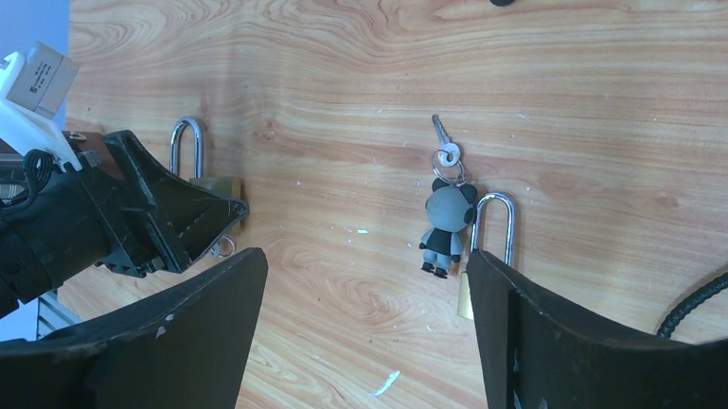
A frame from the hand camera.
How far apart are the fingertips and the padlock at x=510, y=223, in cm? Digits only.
11.0
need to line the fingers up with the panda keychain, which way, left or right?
right
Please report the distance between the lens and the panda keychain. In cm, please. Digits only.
23.2
